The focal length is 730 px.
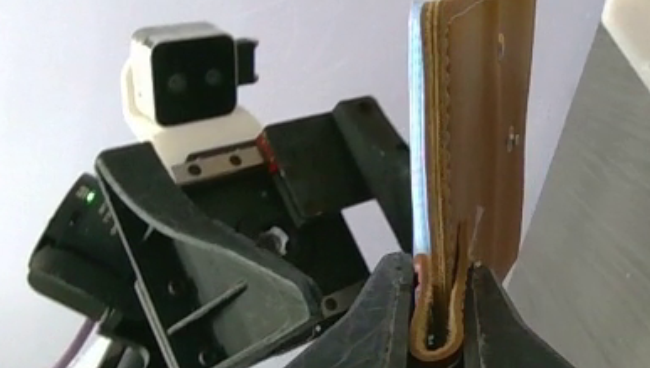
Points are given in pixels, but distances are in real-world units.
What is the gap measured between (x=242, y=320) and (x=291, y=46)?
554 millimetres

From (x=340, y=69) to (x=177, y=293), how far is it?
528mm

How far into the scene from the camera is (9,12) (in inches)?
31.63

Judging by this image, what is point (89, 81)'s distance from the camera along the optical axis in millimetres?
814

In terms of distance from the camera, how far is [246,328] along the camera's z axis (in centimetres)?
26.7

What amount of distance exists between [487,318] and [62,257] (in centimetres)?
31.4

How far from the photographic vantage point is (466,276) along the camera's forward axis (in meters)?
0.122

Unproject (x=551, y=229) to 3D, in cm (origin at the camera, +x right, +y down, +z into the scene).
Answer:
(21.1, 4.2, 65.1)

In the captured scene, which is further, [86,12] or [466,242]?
[86,12]

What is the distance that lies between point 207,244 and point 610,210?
0.366 metres

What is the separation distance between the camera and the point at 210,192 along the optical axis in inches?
13.25

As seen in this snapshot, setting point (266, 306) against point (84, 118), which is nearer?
point (266, 306)

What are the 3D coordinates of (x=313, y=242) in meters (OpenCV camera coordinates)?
(-0.004, 0.028, 0.346)

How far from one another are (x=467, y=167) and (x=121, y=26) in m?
0.726

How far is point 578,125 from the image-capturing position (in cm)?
65.7

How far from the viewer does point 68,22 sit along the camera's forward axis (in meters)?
0.801

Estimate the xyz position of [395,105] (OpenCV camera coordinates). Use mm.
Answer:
(78, -85, 787)

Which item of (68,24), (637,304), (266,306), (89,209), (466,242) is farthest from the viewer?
(68,24)

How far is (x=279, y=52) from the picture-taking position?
78.9 cm

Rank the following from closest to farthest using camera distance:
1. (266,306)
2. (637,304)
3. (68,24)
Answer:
(266,306)
(637,304)
(68,24)

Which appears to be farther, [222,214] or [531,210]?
[531,210]

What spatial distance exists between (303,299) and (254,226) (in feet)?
0.349

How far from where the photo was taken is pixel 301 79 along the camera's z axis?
0.794m
